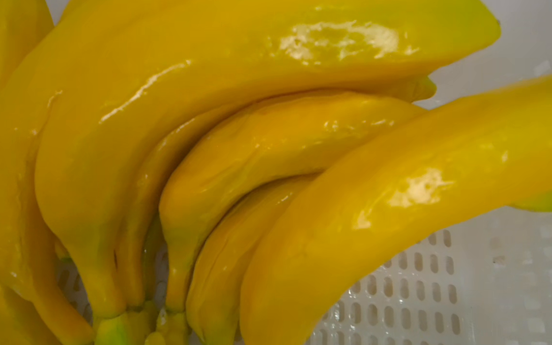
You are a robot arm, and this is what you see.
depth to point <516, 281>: 172 millimetres
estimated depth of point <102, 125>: 109 millimetres
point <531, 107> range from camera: 108 millimetres
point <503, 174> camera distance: 105 millimetres
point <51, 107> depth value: 120 millimetres
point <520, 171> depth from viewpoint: 105 millimetres
